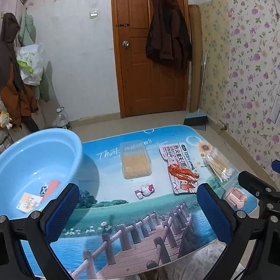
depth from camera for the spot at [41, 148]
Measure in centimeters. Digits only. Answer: 28.4
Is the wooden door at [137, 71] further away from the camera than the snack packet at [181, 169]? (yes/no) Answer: Yes.
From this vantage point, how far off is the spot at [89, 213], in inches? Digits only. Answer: 8.4
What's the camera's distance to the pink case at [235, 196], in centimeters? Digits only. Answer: 19.5
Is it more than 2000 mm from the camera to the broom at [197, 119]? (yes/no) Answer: No.
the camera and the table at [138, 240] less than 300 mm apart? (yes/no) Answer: Yes.
